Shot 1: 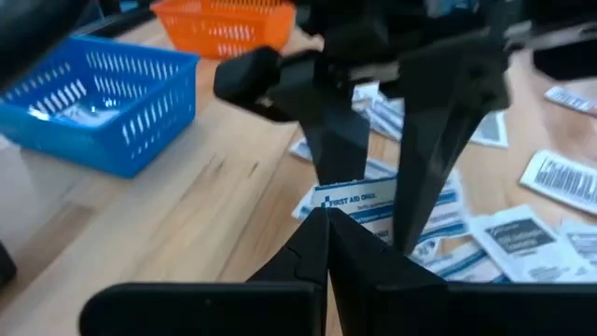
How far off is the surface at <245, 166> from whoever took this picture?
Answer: 23.5 centimeters
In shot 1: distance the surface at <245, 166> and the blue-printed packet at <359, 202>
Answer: 13.8 centimeters
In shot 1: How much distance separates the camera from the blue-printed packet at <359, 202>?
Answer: 11.4 centimeters
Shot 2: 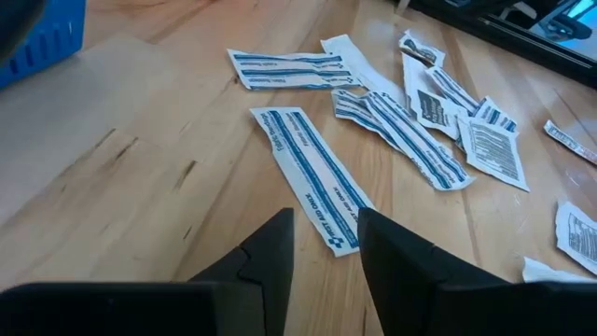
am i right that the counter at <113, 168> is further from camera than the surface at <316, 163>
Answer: No
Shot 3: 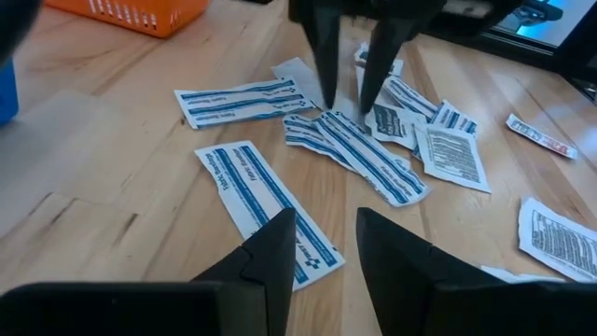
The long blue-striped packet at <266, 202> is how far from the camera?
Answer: 15.0 centimeters
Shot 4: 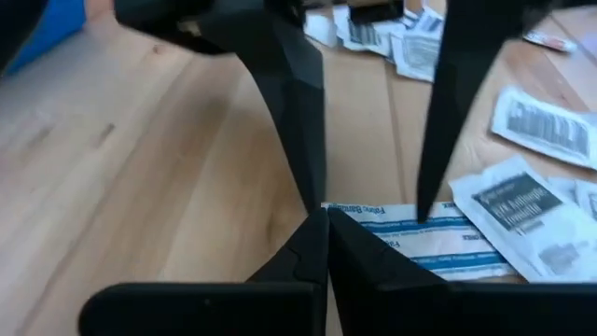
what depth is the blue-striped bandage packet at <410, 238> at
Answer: 11.7 centimeters
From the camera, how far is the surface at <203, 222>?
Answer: 11.5 centimeters
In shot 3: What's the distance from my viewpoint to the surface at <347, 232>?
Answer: 14.7 centimeters
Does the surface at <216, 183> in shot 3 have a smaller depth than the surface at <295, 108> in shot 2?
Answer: Yes
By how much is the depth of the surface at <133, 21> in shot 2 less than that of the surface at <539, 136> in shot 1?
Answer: 7.3 centimeters
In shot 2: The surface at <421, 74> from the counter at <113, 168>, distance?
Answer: 23.5 centimeters
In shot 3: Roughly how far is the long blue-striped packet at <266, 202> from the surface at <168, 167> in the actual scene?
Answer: 5.3 centimeters
